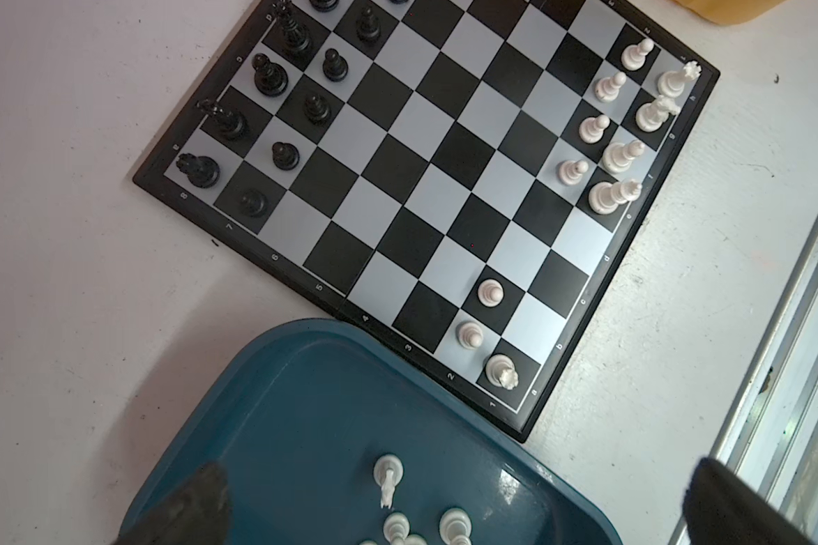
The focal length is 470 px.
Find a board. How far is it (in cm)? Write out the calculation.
Position in the image: (420, 203)
Opposite edges: (261, 1), (625, 250)
Apparent size = √((625 - 261)² + (250 - 1)²) = 441 px
Real size ≈ 28.3 cm
Depth = focal length · real size / apparent size = 470 · 28.3 / 441 = 30.2 cm
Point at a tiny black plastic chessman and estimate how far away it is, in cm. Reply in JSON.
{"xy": [197, 165], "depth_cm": 26.5}
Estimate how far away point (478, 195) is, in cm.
30.6
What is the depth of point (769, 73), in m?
0.364
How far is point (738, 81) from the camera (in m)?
0.360
